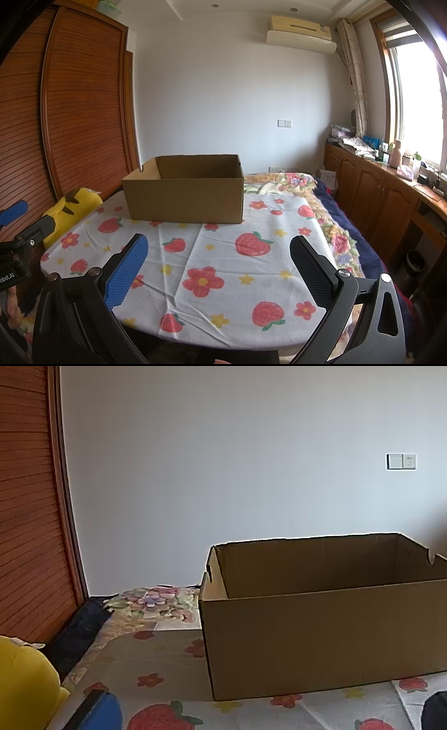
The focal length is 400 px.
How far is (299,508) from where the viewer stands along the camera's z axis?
2.10 meters

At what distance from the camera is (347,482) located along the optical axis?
2035 mm

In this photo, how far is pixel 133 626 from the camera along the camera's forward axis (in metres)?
1.14

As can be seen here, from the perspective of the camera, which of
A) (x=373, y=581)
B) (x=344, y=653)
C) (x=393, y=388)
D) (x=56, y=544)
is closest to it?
(x=344, y=653)

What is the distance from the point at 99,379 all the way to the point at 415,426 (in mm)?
1765

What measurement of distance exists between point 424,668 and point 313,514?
174.9 cm

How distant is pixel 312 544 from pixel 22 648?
521 mm

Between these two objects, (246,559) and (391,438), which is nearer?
(246,559)

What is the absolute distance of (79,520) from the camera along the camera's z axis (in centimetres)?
223.0

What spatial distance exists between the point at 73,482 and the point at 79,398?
488 millimetres

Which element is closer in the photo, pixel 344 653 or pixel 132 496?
pixel 344 653

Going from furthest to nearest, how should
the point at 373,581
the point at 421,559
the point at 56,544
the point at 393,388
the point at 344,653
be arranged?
the point at 393,388
the point at 56,544
the point at 373,581
the point at 421,559
the point at 344,653

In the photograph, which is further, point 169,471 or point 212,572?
point 169,471

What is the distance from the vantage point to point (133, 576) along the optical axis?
2.29m

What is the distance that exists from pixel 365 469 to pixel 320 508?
0.33 meters

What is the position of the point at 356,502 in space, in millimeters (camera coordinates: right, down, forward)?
(718, -253, 2057)

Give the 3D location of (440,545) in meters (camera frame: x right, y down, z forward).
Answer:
(1.256, -0.031, 2.059)

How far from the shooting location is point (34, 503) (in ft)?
3.33

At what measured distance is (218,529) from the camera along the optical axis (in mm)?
2169

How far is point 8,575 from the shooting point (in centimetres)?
87.4

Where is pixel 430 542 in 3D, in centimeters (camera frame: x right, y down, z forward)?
(118.5, -4.8, 206.2)

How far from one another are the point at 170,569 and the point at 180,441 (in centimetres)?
72.1

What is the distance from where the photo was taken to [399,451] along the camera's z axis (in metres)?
1.96
